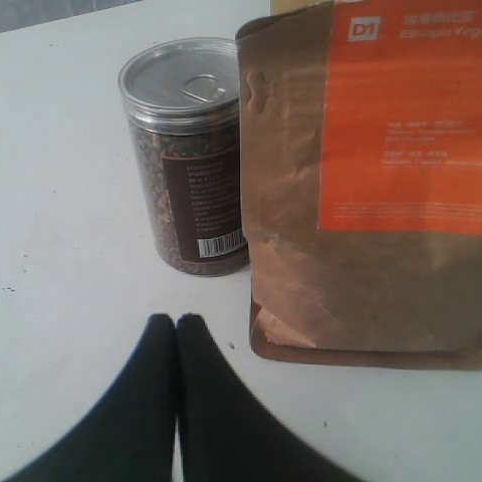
Q1. From the wrist camera view, is the kraft pouch at pixel column 370, row 200 on the gripper's left side?
A1. no

Q2. From fingertips to the silver-topped can at pixel column 185, row 151, what's the distance? Use cm. Reply in plain English.
A2. Around 13.5 cm, I'd say.

Q3. What's the depth to the kraft pouch at pixel column 370, row 200? Use cm. Reply in plain English.
A3. The kraft pouch at pixel column 370, row 200 sits about 19.3 cm away.

